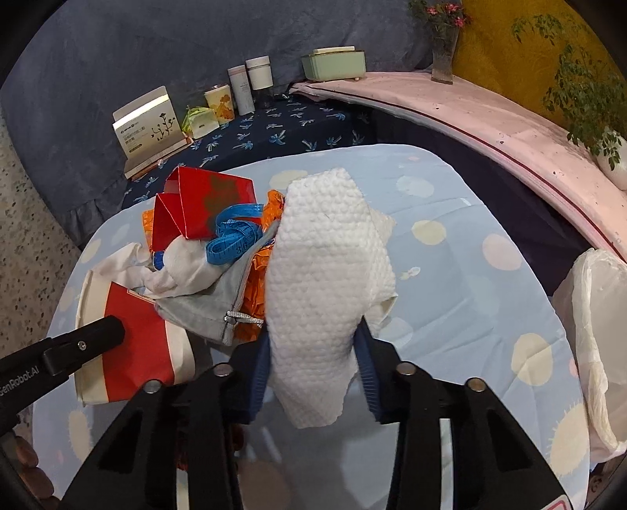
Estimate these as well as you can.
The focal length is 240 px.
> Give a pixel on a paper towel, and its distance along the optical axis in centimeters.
x=325, y=282, 9.9 cm
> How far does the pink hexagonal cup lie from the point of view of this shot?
No pink hexagonal cup visible.
